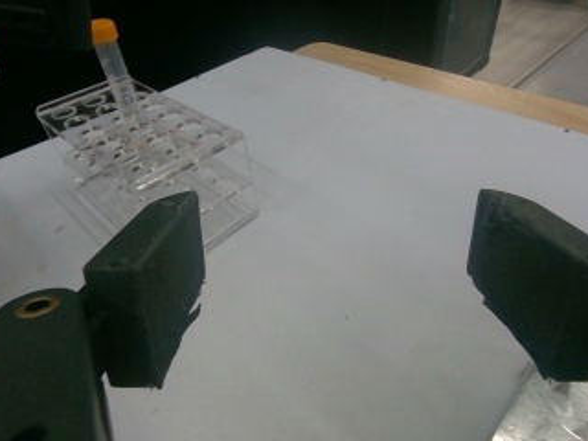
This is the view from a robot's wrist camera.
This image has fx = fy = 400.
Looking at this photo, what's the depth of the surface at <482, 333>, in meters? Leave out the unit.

0.217

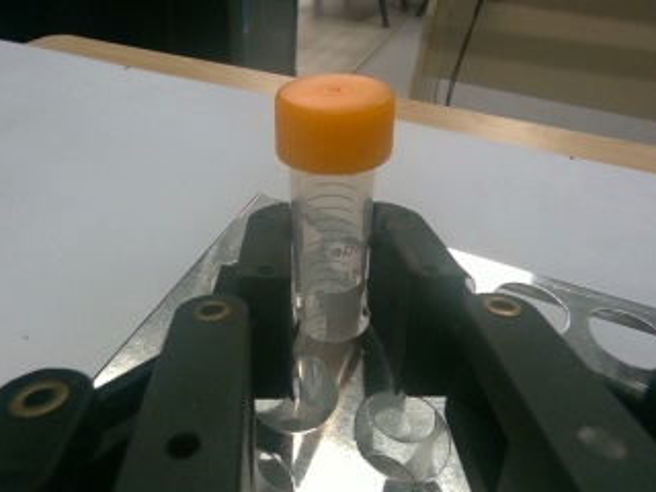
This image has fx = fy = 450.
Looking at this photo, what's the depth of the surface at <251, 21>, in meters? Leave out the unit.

1.535

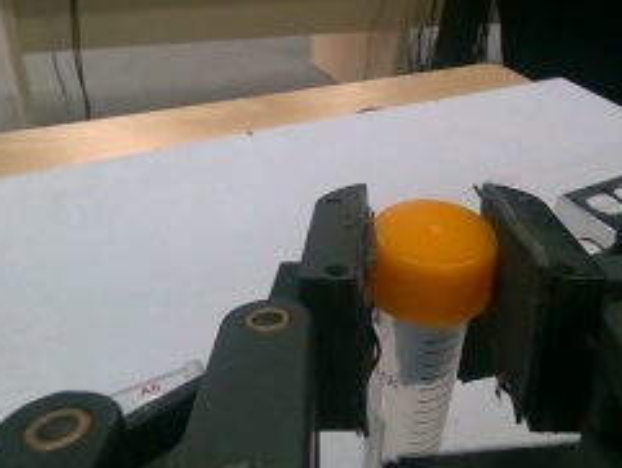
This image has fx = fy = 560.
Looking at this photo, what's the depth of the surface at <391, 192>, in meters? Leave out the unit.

0.403

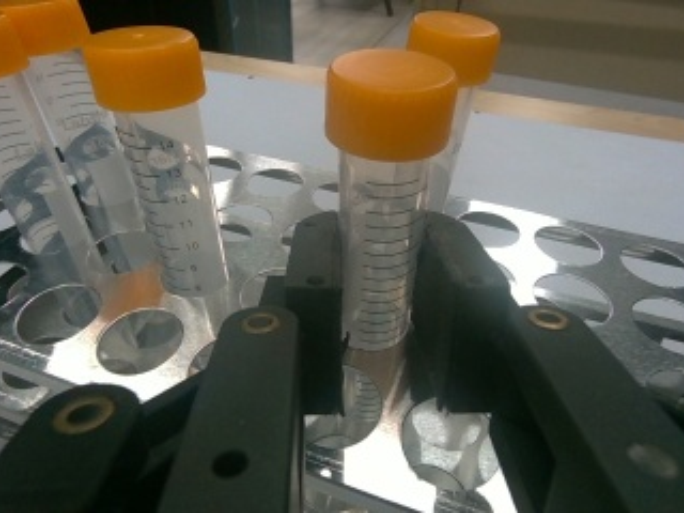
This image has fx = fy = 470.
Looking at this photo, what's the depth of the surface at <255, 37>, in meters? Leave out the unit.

1.716

